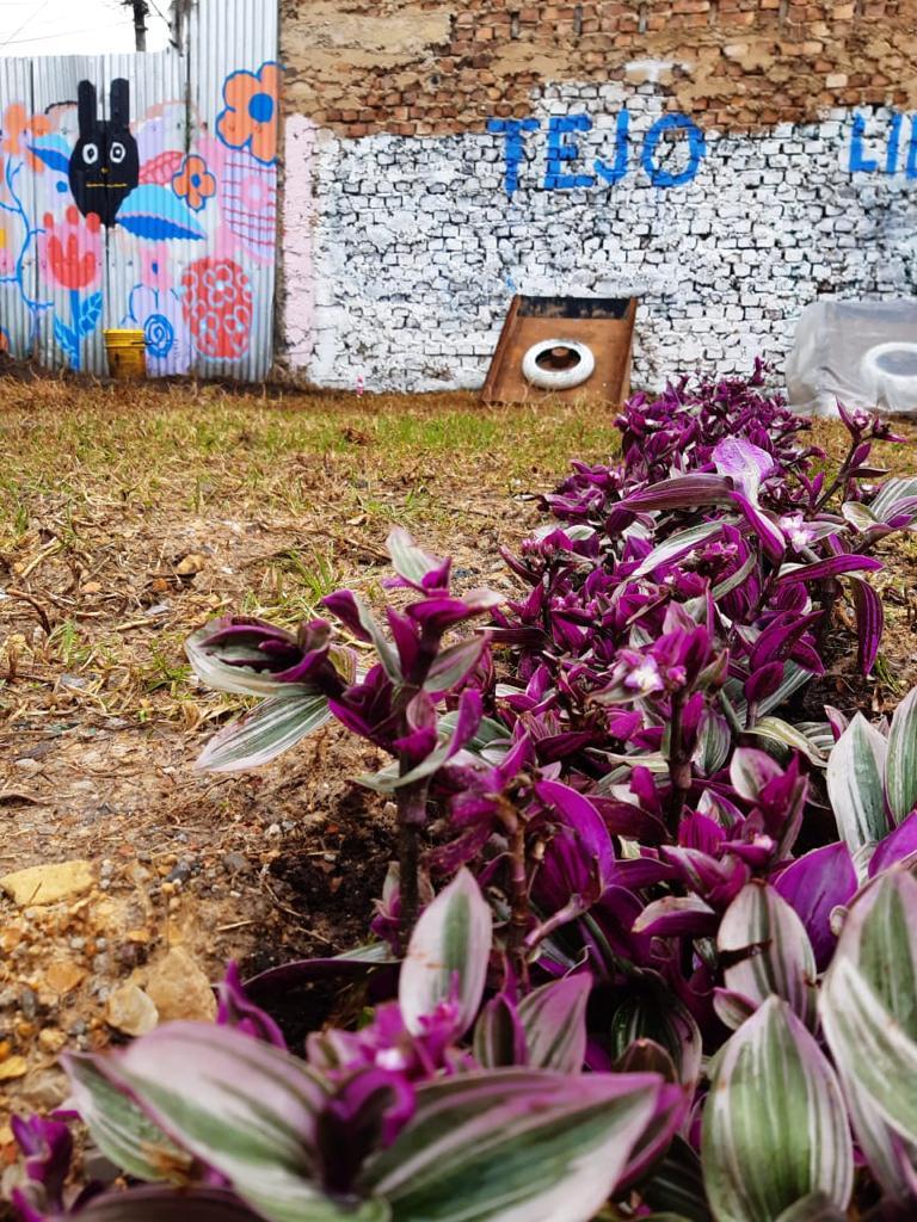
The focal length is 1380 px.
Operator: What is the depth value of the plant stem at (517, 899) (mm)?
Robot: 616 millimetres
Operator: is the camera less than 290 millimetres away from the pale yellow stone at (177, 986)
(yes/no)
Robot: No
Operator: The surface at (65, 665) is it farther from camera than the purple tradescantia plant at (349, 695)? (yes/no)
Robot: Yes
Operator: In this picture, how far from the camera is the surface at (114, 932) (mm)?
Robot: 694 millimetres
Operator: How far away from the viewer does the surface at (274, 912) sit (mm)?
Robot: 707 millimetres
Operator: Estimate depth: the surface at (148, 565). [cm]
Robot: 96.0 centimetres
